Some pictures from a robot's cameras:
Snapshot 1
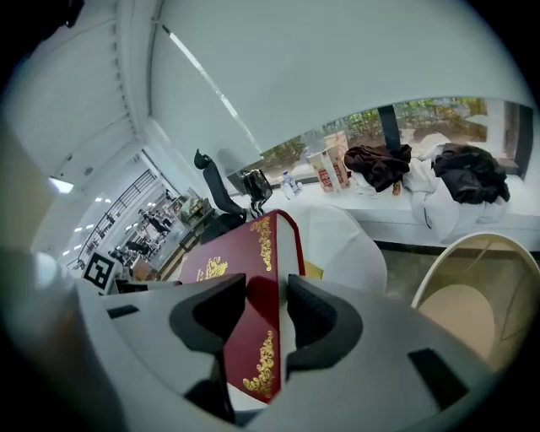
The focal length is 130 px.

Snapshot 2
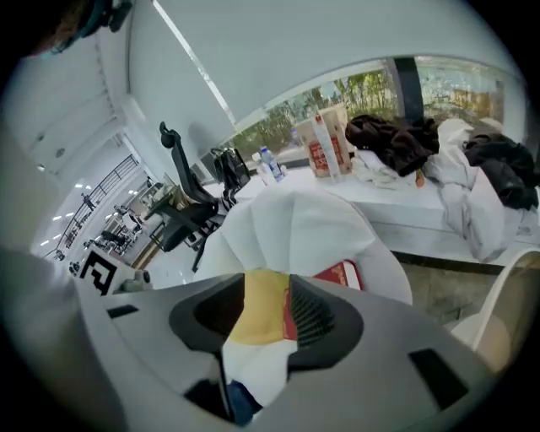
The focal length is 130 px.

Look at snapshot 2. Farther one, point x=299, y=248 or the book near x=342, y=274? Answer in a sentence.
Point x=299, y=248 is the more distant one.

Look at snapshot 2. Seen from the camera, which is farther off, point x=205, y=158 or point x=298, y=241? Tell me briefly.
point x=205, y=158

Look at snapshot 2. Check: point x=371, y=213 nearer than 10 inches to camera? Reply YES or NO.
NO

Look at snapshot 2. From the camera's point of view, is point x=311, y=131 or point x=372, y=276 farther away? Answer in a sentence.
Point x=311, y=131 lies farther out.

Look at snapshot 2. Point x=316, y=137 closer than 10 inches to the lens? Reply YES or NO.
NO

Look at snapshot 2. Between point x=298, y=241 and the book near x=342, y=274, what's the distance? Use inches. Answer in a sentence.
It comes to 8.1 inches.

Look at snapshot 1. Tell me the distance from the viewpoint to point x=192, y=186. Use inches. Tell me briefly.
About 91.1 inches.

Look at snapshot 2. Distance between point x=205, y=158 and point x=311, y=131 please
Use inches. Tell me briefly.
Roughly 46.7 inches in a straight line.

